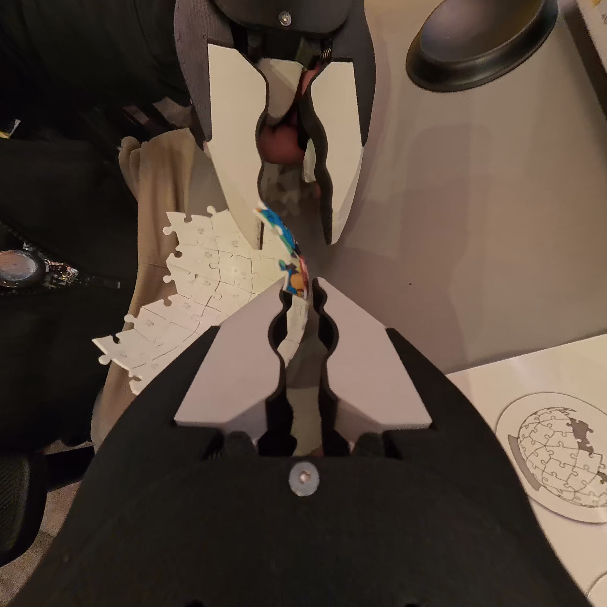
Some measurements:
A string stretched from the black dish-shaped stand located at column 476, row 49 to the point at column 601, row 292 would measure 6.9 inches.
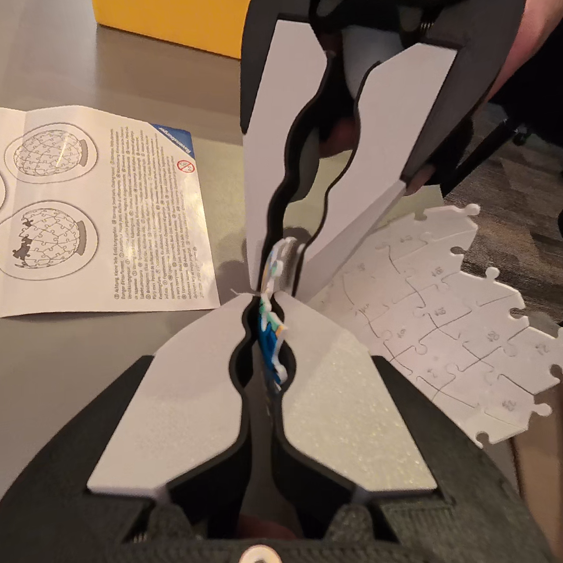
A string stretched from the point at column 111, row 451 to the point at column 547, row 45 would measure 10.8 inches.
